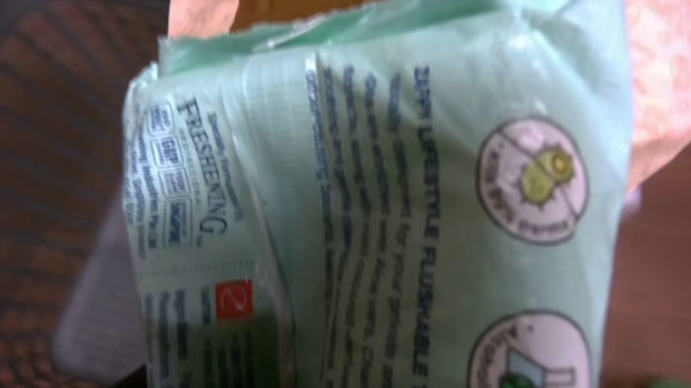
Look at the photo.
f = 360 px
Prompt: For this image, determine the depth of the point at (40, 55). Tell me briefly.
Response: Looks like 369 mm.

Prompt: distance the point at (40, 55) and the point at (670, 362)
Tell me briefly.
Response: roughly 818 mm

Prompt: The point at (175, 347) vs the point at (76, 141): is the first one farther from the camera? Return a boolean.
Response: false

